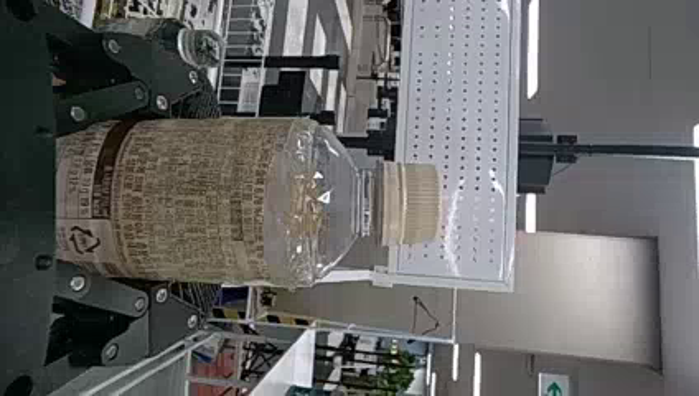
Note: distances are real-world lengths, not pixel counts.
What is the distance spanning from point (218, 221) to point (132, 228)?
0.089 feet

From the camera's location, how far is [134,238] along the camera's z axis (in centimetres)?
10.9

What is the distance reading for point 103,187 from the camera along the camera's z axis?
10.8cm

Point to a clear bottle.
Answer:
[198, 200]

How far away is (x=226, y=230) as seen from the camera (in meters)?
0.107

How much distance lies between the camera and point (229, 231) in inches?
4.21

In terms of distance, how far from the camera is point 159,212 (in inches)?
4.22

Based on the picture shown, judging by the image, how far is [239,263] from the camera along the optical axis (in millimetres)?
111

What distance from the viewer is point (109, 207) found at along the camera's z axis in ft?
0.354

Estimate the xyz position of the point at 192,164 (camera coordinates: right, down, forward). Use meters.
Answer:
(-0.050, -0.010, 0.109)

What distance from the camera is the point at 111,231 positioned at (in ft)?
0.358

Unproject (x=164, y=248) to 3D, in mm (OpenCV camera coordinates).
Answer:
(-59, 16, 110)

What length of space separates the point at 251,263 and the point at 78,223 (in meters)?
0.054
